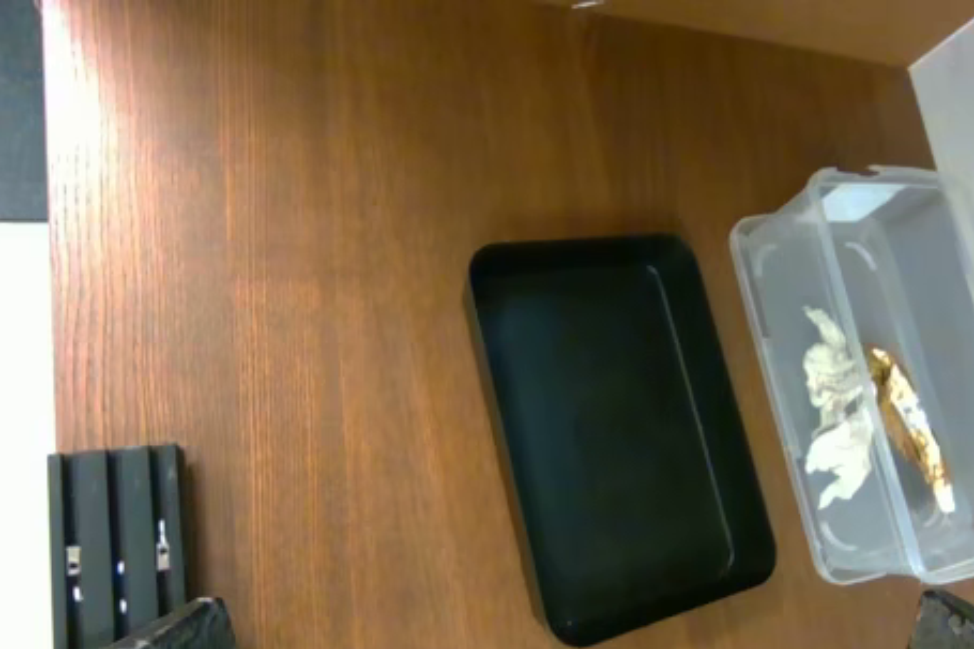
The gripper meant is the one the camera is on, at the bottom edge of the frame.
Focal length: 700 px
distance from fingertips to the black tray located at column 613, row 397? The black tray located at column 613, row 397 is 42.8 centimeters away.
